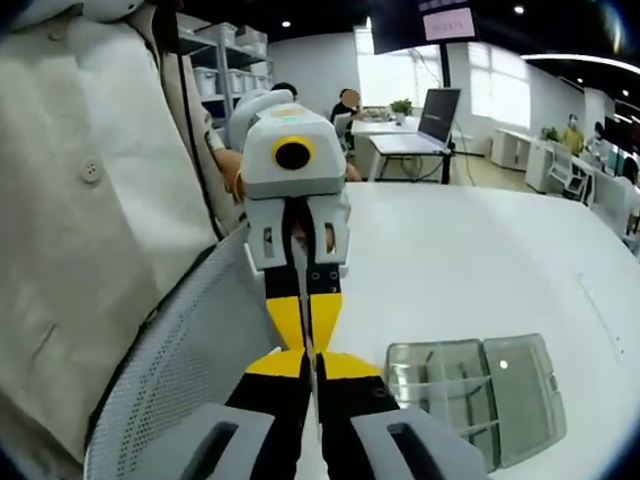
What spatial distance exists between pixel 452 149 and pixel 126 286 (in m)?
1.020

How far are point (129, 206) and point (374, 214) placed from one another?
1.735 feet

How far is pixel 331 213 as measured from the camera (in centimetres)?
18.1

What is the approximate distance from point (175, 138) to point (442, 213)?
594 millimetres

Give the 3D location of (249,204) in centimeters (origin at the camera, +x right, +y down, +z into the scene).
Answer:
(-5.5, -2.8, 18.0)

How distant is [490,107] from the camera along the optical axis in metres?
3.284

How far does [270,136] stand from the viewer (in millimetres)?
138

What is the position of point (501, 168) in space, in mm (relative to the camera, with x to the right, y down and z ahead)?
(3397, -1343, 3341)

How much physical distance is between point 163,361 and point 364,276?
1.075 feet

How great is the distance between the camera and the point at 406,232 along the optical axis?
501 millimetres

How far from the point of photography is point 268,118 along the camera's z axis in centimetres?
14.1

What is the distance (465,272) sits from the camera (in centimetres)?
37.5

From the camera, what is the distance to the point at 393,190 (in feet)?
2.317

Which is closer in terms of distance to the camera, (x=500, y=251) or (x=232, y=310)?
(x=232, y=310)

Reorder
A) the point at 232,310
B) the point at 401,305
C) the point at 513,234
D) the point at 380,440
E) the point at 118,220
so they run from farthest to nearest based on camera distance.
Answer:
the point at 513,234 → the point at 401,305 → the point at 232,310 → the point at 118,220 → the point at 380,440

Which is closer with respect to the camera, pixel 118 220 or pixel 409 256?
pixel 118 220

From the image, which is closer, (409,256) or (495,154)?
(409,256)

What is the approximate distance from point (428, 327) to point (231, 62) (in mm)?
3338

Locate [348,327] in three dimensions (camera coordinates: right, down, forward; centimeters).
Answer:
(4.0, 12.1, 31.4)

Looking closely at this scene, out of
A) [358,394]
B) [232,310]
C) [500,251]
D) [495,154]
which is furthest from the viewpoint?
[495,154]

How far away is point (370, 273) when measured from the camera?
40.5 cm

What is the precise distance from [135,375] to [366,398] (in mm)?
166

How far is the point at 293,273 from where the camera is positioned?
16.4cm
